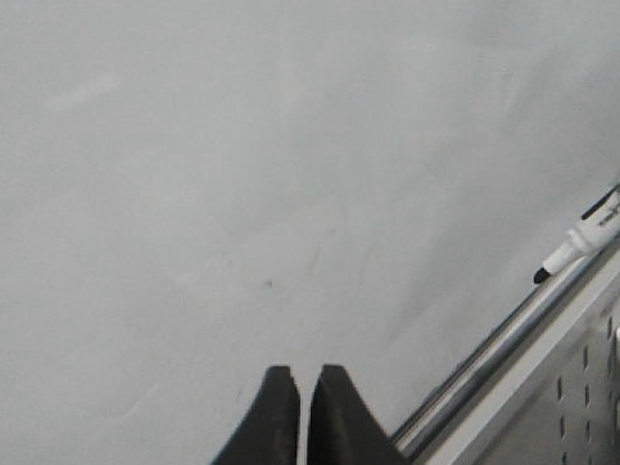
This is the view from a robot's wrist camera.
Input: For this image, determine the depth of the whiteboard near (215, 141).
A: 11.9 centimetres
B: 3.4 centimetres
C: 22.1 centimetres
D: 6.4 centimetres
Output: C
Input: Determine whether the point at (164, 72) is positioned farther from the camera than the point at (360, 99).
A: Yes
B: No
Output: B
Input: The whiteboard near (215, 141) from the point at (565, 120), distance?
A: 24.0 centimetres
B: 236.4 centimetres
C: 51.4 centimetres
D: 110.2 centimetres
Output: A
